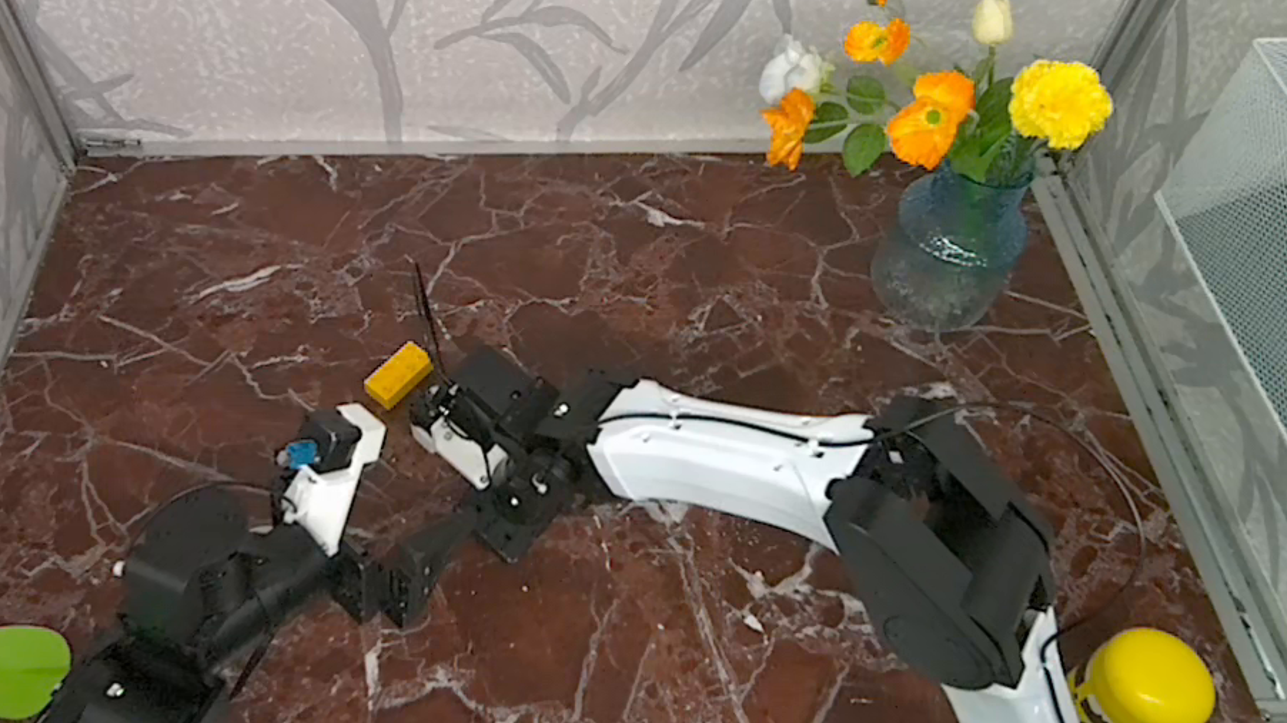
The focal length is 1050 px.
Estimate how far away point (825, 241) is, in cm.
114.8
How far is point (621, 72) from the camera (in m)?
1.202
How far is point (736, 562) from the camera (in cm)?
91.6
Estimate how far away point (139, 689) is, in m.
0.597
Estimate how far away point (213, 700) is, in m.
0.603
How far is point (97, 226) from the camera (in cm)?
116.6
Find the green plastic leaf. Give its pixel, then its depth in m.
(6, 672), 0.847 m
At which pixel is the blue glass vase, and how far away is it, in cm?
(955, 247), 99.3 cm
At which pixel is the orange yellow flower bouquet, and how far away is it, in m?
(988, 121), 0.882 m
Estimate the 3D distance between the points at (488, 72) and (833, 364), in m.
0.491
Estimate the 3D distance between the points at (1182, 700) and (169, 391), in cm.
88.3
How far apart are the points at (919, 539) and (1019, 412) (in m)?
0.574
